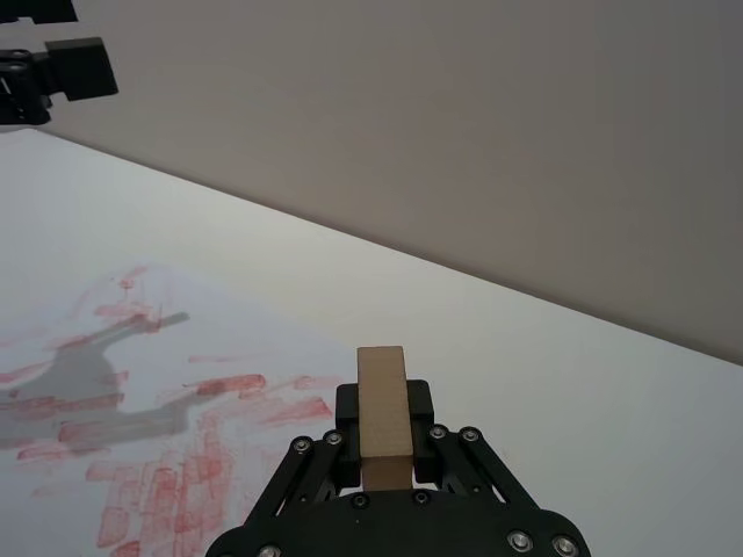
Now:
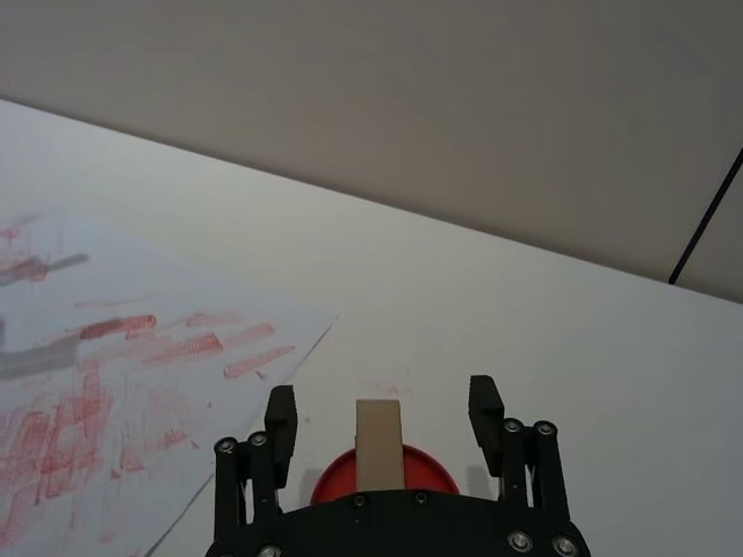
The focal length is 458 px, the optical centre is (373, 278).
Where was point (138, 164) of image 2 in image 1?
[233, 218]
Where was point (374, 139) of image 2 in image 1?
[463, 207]
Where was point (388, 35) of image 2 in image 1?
[486, 113]
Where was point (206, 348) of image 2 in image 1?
[315, 412]
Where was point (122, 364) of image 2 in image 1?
[238, 424]
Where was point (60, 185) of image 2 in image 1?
[165, 237]
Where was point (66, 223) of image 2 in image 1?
[174, 275]
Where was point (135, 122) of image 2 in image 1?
[228, 177]
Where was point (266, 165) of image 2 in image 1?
[351, 224]
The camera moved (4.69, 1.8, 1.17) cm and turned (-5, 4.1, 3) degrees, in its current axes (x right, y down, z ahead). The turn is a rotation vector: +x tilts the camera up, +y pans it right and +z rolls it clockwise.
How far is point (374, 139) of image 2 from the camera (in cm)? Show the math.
Same point in image 1: (463, 207)
Lens distortion: small
With the camera's turn undone = (463, 207) rotated by (5, -4.1, -3) degrees = (426, 163)
Disparity in x = 426 - 374 = 52 px
Pixels from centre = 426 - 373 = 53 px
Depth = (focal length × move right - pixels from centre × move ahead) / disparity = (458 × 4.69 - 53 × 1.17) / 52 = (2148.02 - 62.01) / 52 = 2086.01 / 52 = 40.1 cm
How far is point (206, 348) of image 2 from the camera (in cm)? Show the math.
Same point in image 1: (315, 412)
Lens distortion: small
With the camera's turn undone = (315, 412) rotated by (5, -4.1, -3) degrees = (289, 374)
Disparity in x = 289 - 206 = 83 px
Pixels from centre = 289 - 373 = -84 px
Depth = (focal length × move right - pixels from centre × move ahead) / disparity = (458 × 4.69 - (-84) × 1.17) / 83 = (2148.02 - (-98.28)) / 83 = 2246.3 / 83 = 27.1 cm
